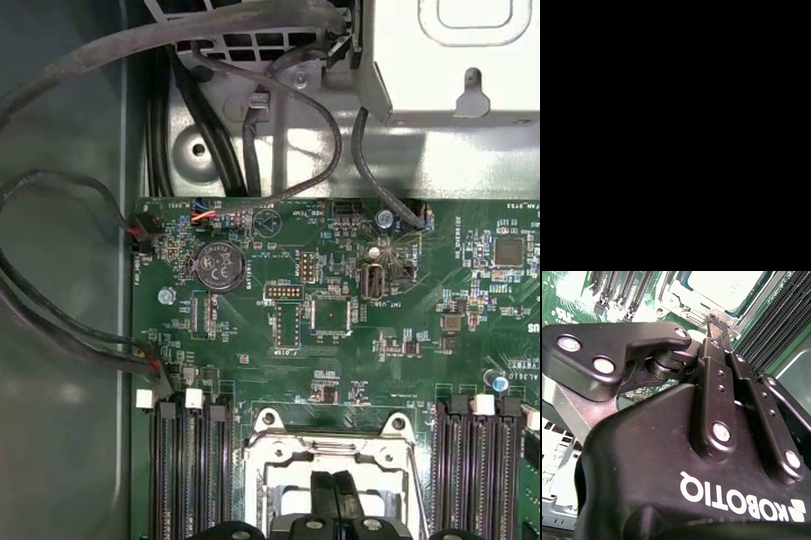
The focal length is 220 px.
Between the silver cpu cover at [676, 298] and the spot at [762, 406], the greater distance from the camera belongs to the silver cpu cover at [676, 298].
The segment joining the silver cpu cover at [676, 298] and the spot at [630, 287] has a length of 1.3 inches.
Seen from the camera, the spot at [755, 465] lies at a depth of 3.2 inches.
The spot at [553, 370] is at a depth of 3.2 inches.
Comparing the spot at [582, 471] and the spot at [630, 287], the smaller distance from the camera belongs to the spot at [582, 471].
